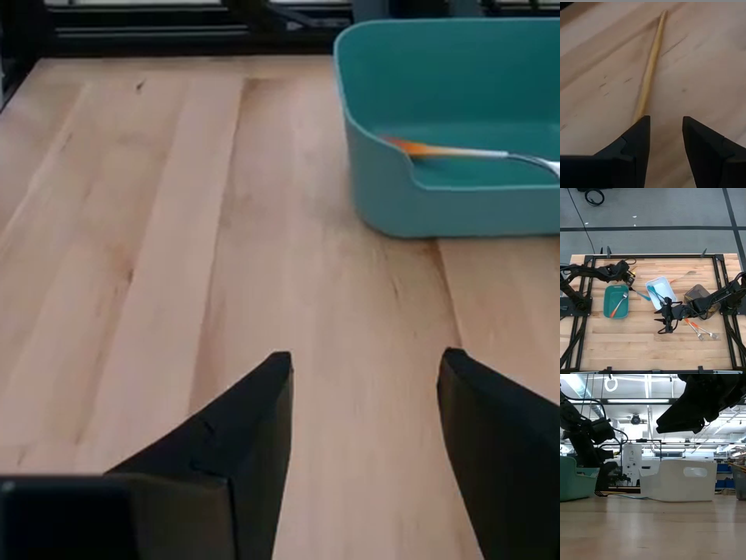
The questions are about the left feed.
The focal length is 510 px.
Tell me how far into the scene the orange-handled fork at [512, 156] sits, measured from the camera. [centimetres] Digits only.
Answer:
35.1
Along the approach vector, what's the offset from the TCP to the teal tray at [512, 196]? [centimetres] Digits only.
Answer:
17.4
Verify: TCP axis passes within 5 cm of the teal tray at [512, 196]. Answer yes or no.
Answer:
No
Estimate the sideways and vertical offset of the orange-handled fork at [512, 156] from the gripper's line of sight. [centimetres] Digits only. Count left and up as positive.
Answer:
-12.1, 1.5
